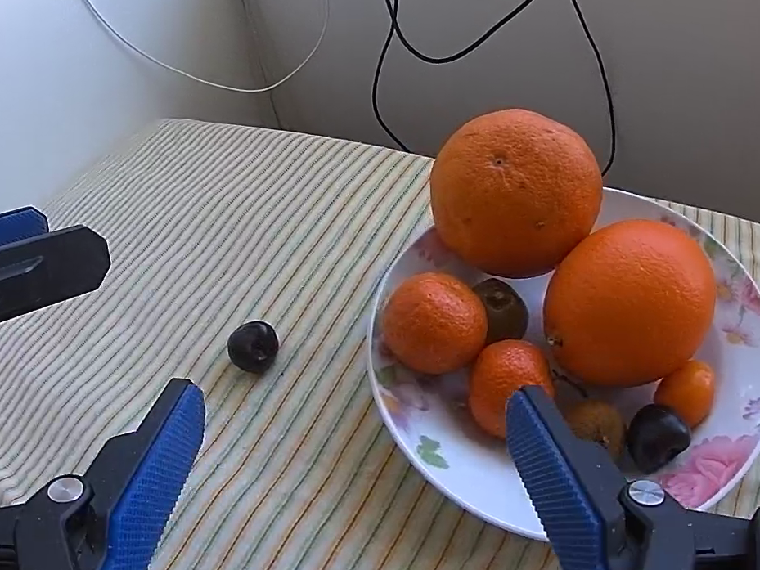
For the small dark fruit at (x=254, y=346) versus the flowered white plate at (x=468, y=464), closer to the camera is the flowered white plate.
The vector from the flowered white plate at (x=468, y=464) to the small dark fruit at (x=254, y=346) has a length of 111 millimetres.
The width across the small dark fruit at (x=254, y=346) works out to 23 millimetres.
